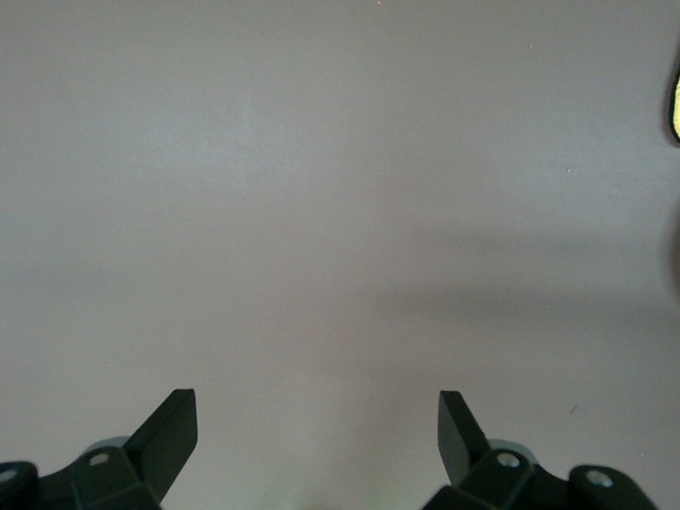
Distance of the surface at (78, 425) from the lens in cm? Answer in a sentence.
From the viewpoint of this photo, the surface at (78, 425) is 69.7 centimeters away.
How far does the surface at (286, 160) sit from the surface at (205, 480) in cm? Answer in a sentence.
Measured point to point, the surface at (205, 480) and the surface at (286, 160) are 55.8 centimeters apart.
In the actual world, the surface at (22, 276) is how far from the surface at (613, 351) in cm? Answer in a sentence.
The segment joining the surface at (22, 276) and the surface at (613, 351) has a length of 94.3 centimeters.
Checking: how far is the surface at (286, 160) from my camera right now in cm? Answer in a sentence.
The camera is separated from the surface at (286, 160) by 60.7 centimeters.
From the surface at (269, 79), how far is the surface at (78, 425) in cm? Answer in a sentence.
The vector from the surface at (269, 79) to the surface at (78, 425) has a length of 65.3 centimeters.
Say the depth of the surface at (22, 276). (Unit: cm) Answer in a sentence.
The distance between the lens and the surface at (22, 276) is 65.5 centimeters.
What's the camera depth reading for the surface at (613, 351) in cm? Answer in a sentence.
The depth at the surface at (613, 351) is 63.6 centimeters.
